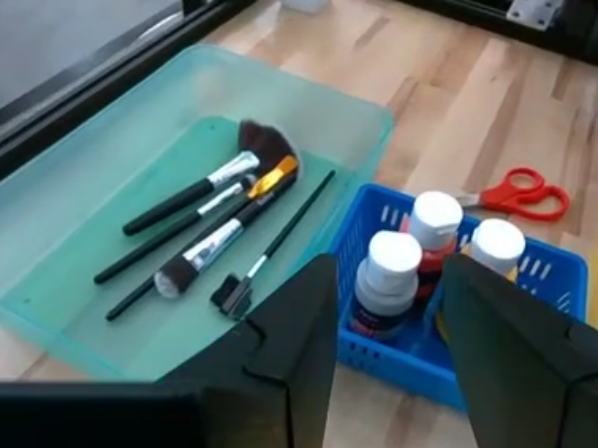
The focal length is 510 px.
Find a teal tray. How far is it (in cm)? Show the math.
Pixel: (19, 250)
Edge pixels: (102, 111), (222, 278)
Apparent size = √((222 - 102)² + (278 - 111)²) = 206 px
True size ≈ 14.5 cm
Distance from the camera = focal length · true size / apparent size = 510 · 14.5 / 206 = 35.9 cm
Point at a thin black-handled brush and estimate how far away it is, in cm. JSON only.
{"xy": [231, 298], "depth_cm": 33.5}
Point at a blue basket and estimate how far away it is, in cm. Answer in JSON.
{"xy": [410, 361], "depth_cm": 26.6}
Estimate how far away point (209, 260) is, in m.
0.36
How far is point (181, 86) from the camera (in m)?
0.43
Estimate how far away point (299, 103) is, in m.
0.42
